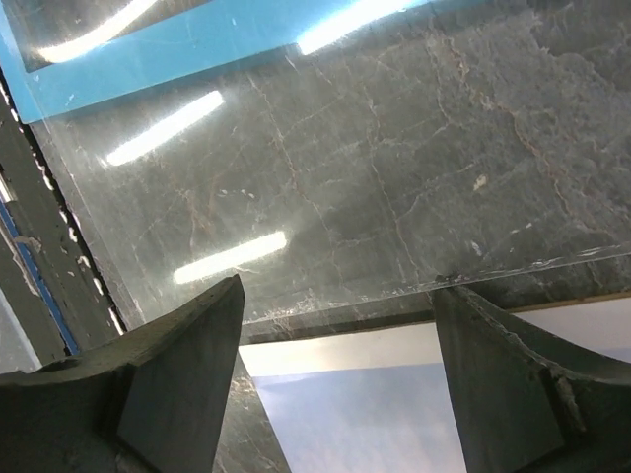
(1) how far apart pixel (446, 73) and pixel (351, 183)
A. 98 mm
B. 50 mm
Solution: B
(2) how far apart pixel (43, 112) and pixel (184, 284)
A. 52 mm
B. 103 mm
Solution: B
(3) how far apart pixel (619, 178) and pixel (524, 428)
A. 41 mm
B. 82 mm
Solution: B
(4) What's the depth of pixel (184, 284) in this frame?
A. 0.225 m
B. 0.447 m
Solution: A
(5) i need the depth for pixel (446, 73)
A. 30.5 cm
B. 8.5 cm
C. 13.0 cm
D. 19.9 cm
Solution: C
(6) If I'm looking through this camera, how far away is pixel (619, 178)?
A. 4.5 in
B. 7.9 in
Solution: A
